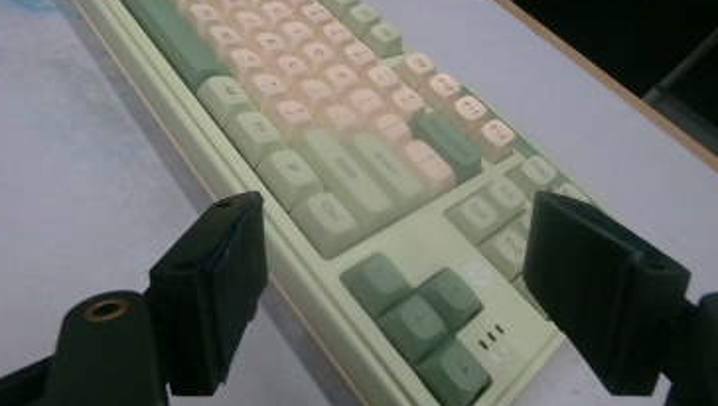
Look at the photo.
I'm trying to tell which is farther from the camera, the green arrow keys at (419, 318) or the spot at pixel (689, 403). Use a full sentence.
Out of the green arrow keys at (419, 318) and the spot at pixel (689, 403), the one further from the camera is the green arrow keys at (419, 318).
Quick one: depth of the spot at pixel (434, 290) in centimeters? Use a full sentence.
The spot at pixel (434, 290) is at a depth of 15 cm.
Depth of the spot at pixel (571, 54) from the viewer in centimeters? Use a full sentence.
In this image, the depth of the spot at pixel (571, 54) is roughly 48 cm.
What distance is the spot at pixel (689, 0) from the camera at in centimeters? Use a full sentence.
From where the picture was taken, the spot at pixel (689, 0) is about 131 cm away.
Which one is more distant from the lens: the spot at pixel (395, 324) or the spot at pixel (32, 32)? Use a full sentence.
In this photo, of the spot at pixel (395, 324) and the spot at pixel (32, 32), the more distant one is the spot at pixel (32, 32).
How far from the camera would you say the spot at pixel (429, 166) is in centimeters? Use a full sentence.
The spot at pixel (429, 166) lies at roughly 18 cm from the camera.
